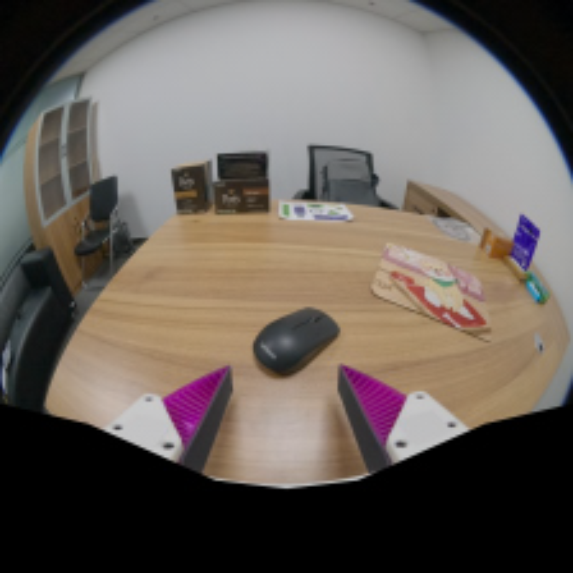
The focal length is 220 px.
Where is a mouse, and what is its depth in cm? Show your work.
Location: (290, 344)
Endpoints: (277, 319), (311, 358)
Apparent size = √((311 − 277)² + (358 − 319)²) = 52 px
Actual size ≈ 5.7 cm
Distance = focal length × actual size / apparent size = 220 × 5.7 / 52 = 24.1 cm
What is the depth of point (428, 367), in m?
0.23
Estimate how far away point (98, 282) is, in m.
1.44
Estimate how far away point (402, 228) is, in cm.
54.8
